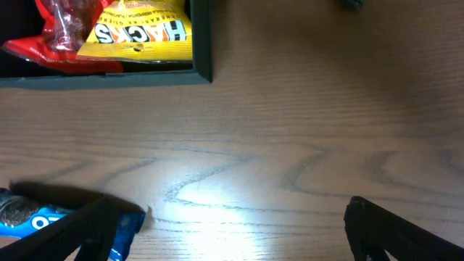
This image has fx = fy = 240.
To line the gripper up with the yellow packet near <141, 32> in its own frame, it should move 83 millimeters to the left and 62 millimeters up.
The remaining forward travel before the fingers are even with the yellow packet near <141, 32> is 162 millimeters.
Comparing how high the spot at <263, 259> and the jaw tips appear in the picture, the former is lower.
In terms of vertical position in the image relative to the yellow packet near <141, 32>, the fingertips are further down.
